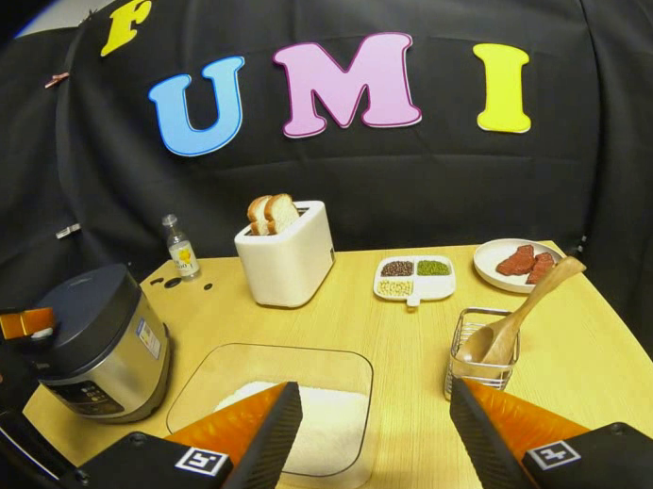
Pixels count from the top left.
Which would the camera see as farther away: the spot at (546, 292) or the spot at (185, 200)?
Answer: the spot at (185, 200)
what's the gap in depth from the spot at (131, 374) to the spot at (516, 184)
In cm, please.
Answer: roughly 41.4 cm
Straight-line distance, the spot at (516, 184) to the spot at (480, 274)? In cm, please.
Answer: roughly 39.7 cm
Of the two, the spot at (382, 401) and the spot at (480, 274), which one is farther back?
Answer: the spot at (480, 274)
